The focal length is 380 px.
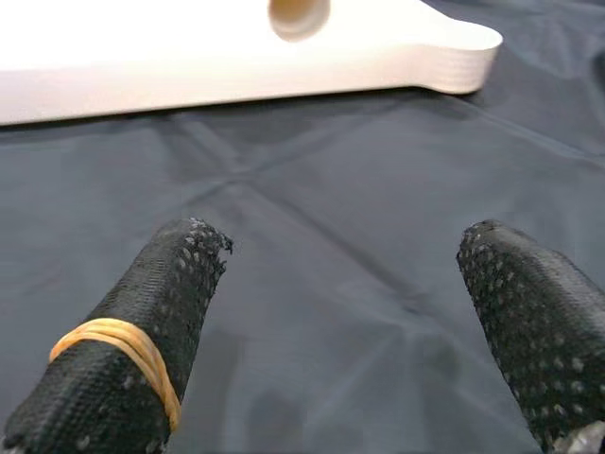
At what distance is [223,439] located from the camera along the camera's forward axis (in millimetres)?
126

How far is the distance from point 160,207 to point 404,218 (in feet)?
0.422

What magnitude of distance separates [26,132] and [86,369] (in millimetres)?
246

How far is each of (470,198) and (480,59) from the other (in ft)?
0.390

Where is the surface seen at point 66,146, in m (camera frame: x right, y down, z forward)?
(-0.146, -0.046, 0.233)

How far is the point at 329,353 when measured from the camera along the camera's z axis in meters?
0.149

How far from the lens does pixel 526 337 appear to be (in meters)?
0.072

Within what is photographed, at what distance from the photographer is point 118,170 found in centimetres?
22.0

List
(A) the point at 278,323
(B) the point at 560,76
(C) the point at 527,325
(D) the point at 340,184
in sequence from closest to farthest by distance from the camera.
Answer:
(C) the point at 527,325
(A) the point at 278,323
(D) the point at 340,184
(B) the point at 560,76

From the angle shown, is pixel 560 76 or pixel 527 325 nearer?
pixel 527 325

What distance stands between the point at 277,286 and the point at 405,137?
0.139 m

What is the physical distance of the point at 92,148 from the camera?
233 millimetres

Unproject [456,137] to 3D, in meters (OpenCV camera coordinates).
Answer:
(0.101, -0.056, 0.252)

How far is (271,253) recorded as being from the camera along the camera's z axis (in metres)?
0.184

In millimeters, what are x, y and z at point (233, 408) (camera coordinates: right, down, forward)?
(-25, 65, 133)

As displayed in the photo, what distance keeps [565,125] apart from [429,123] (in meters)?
0.094

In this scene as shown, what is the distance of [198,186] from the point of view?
0.214 m

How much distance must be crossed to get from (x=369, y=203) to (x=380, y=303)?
0.201ft

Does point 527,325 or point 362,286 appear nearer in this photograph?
point 527,325

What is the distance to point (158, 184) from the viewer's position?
0.701ft

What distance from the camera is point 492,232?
0.087 metres

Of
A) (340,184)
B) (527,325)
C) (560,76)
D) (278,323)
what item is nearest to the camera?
(527,325)
